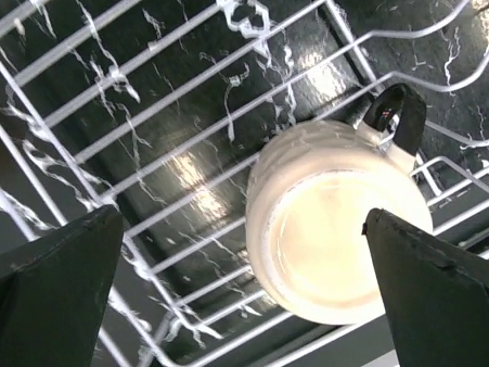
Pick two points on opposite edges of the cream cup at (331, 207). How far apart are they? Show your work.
Actual size: about 7.8 cm
Endpoints: (246, 213), (425, 201)
Apparent size = sqrt((425 - 246)^2 + (213 - 201)^2) = 179 px
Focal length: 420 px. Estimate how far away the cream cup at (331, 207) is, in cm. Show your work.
Distance = focal length * actual size / apparent size = 420 * 7.8 / 179 = 18.3 cm
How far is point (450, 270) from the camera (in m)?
0.090
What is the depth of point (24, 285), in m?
0.084
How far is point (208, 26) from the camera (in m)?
0.272
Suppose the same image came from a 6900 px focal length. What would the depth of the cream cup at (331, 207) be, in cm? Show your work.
Distance = focal length * actual size / apparent size = 6900 * 7.8 / 179 = 300.7 cm
